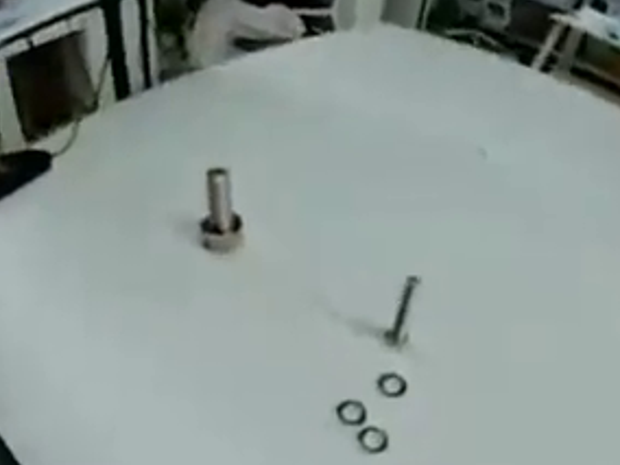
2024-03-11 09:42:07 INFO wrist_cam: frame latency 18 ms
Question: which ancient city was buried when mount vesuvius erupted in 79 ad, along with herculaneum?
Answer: pompeii

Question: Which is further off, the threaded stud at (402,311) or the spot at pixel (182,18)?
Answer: the spot at pixel (182,18)

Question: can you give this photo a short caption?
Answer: metal hardware on a white table

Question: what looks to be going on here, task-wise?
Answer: it looks like small metal fasteners are set out on a table, maybe for sorting or picking up, but nothing is being handled yet.

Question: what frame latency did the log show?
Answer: 18 ms

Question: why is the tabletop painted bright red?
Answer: it isn't red, the tabletop is white or pale grey.

